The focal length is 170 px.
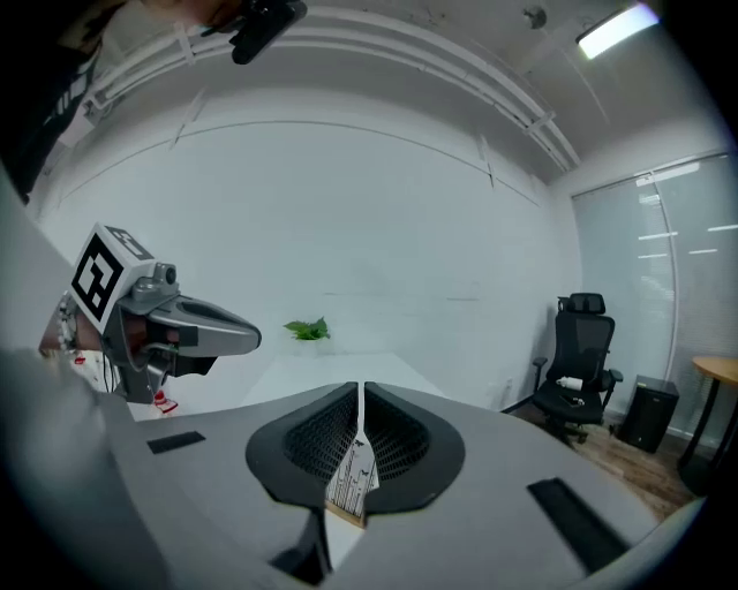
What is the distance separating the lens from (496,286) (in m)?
1.029

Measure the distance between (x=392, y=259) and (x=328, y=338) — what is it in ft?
1.652

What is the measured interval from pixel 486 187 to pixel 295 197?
129.1cm

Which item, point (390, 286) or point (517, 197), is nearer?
point (390, 286)

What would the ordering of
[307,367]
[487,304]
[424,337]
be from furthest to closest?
[487,304] > [424,337] > [307,367]

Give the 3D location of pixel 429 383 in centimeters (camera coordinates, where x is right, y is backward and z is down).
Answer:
(22.2, -57.6, 31.4)

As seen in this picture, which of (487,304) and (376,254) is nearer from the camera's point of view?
(376,254)

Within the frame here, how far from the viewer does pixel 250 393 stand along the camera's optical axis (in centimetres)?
41.4

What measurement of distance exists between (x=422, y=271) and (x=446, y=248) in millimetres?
219

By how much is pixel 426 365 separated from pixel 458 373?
0.264m

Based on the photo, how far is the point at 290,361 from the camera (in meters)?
0.699

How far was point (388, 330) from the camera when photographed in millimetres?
874

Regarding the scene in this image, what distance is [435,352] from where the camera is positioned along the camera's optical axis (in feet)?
3.078

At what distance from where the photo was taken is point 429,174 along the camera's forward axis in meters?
0.915

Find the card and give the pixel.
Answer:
[353, 475]

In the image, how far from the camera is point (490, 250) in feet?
3.330

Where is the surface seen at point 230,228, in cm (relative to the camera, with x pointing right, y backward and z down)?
(-67.8, -69.3, -33.4)

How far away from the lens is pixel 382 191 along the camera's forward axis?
2.796 feet
